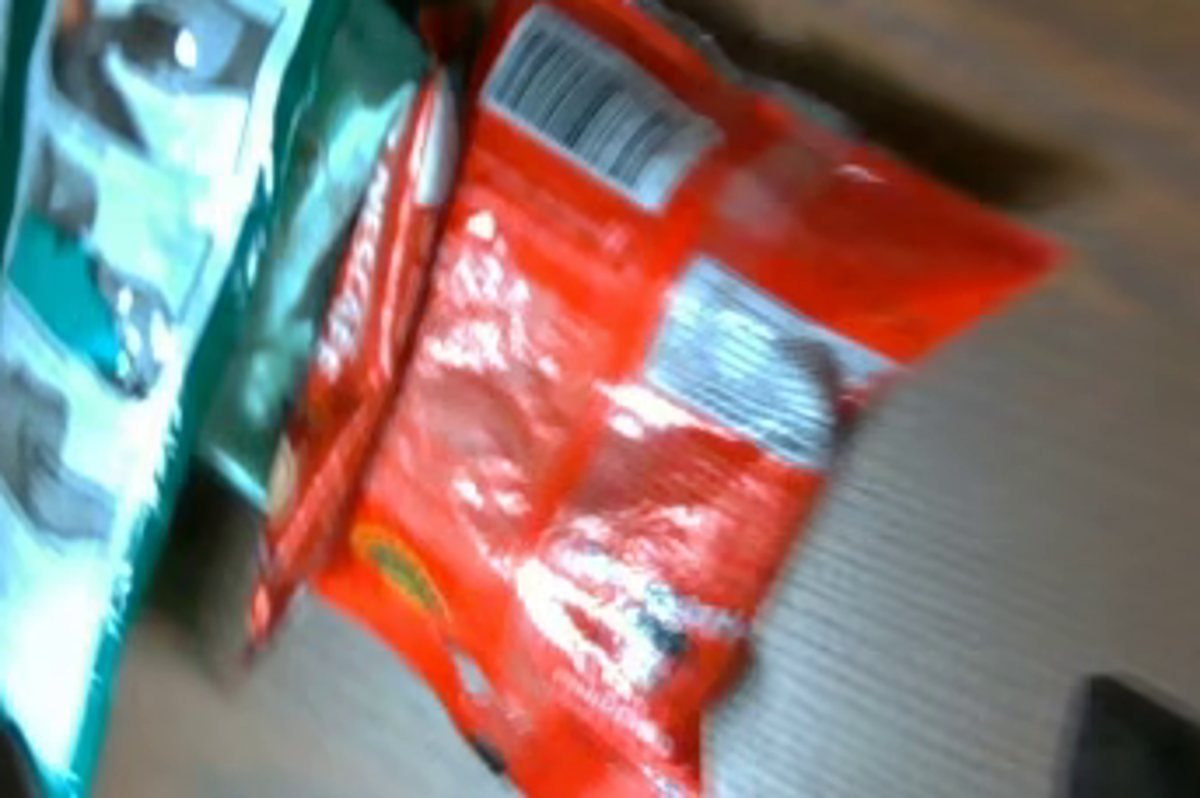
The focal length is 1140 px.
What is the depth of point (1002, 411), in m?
0.216
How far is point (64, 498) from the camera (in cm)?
24.5
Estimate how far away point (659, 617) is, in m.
0.217
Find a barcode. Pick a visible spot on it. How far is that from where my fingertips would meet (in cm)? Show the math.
Where the fingertips would meet: at (519, 797), depth ≈ 9.5 cm
Barcode: at (575, 92), depth ≈ 20.0 cm
Ahead = object depth - fingertip depth = 20.0 - 9.5 = 10.5 cm
Right of the fingertips ≈ 1.0 cm
Down from the fingertips ≈ -8.6 cm
Distance = √(ahead² + right² + down²) = √(10.5² + 1.0² + (-8.6)²) = 13.6 cm
